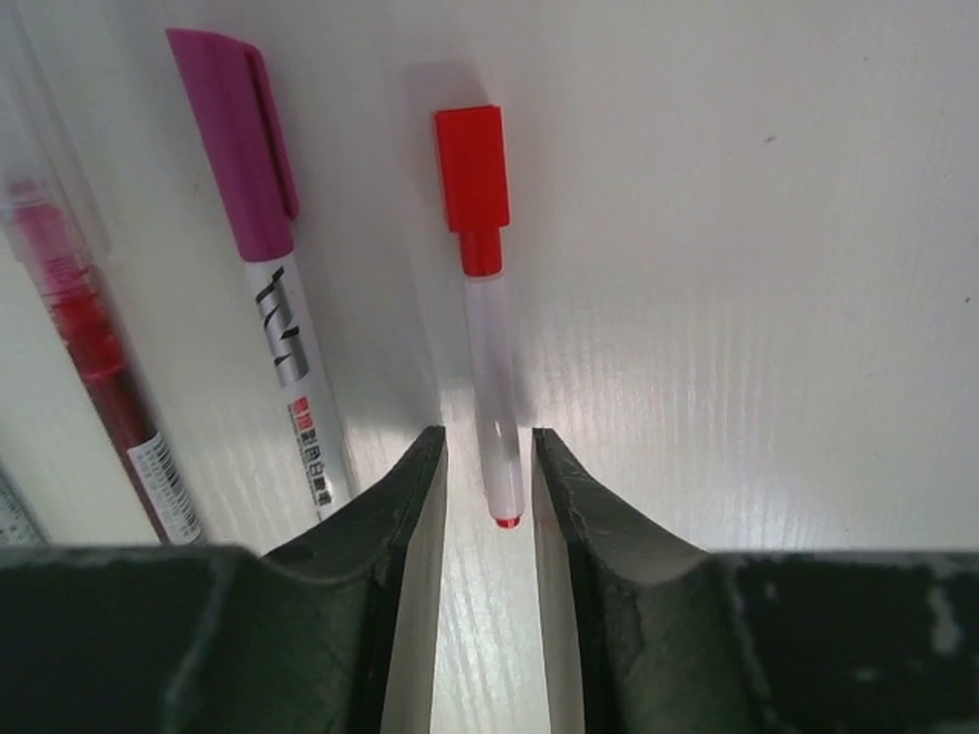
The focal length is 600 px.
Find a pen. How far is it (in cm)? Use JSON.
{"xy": [222, 69], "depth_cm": 10.5}
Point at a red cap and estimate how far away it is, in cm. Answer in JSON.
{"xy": [467, 133], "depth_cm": 11.5}
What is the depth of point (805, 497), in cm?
18.7
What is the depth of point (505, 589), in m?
0.181
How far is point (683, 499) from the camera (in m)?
0.178
